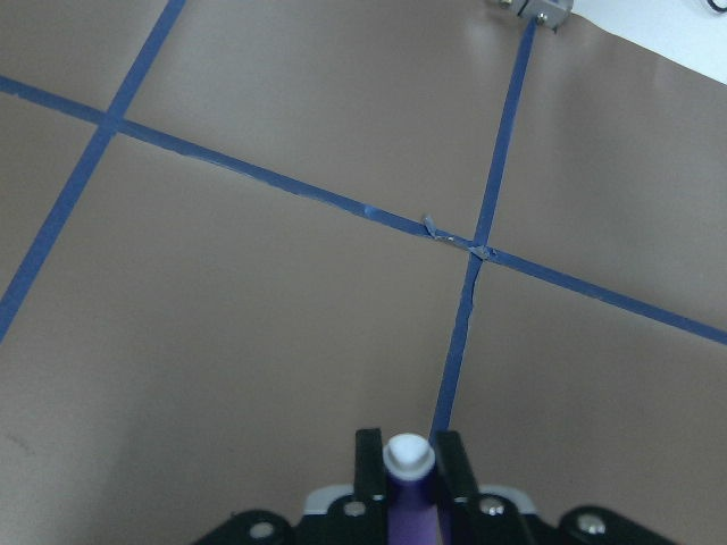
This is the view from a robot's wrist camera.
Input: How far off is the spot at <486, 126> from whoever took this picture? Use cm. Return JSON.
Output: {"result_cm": 38.7}
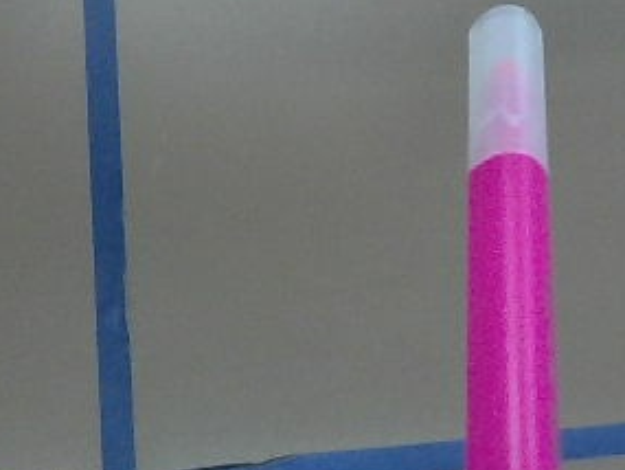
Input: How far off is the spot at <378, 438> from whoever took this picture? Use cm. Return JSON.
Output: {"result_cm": 31.9}
